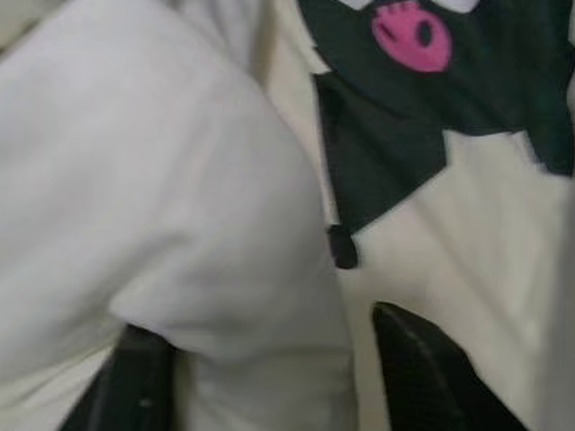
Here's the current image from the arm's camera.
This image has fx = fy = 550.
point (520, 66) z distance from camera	26.7 centimeters.
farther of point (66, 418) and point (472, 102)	Point (472, 102).
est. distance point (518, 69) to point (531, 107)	1.9 centimeters.
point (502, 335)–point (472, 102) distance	10.3 centimeters.
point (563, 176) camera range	25.8 centimeters.
